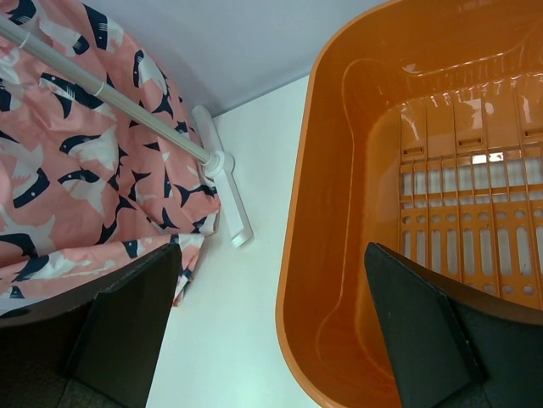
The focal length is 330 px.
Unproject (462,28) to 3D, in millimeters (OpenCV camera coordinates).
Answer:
(199, -189, 347)

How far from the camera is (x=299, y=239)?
302mm

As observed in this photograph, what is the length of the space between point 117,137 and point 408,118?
0.43 m

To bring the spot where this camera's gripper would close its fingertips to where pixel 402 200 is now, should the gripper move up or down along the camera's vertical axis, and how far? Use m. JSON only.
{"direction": "up", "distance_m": 0.029}

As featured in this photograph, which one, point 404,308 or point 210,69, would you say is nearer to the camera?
point 404,308

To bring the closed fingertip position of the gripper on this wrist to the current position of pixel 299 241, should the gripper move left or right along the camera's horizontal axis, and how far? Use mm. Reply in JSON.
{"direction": "right", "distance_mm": 24}

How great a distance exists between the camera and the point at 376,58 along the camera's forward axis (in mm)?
390

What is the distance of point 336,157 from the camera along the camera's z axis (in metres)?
0.38

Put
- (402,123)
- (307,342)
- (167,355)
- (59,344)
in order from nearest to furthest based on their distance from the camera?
1. (59,344)
2. (307,342)
3. (402,123)
4. (167,355)

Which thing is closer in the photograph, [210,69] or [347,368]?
[347,368]

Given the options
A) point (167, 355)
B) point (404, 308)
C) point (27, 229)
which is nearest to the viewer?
point (404, 308)

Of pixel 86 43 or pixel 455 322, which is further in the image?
pixel 86 43

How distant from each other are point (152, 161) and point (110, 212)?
0.479 ft

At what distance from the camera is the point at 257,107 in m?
0.66

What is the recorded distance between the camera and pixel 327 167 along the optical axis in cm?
36.0

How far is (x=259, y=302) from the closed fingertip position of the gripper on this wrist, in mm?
354

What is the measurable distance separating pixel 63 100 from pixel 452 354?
518 millimetres

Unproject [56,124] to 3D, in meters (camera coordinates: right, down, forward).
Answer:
(-0.283, -0.107, 0.426)

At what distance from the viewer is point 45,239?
0.38 m

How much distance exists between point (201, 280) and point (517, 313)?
0.53m

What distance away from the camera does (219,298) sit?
0.53 metres

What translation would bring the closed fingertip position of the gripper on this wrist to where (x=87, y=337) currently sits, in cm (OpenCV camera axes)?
(-4.3, 1.2, -7.1)

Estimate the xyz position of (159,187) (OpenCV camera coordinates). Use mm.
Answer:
(-198, -35, 572)

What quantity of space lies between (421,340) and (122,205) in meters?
0.47

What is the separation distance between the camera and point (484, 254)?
1.130 feet

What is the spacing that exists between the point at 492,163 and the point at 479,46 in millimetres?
129

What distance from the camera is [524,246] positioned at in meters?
0.33
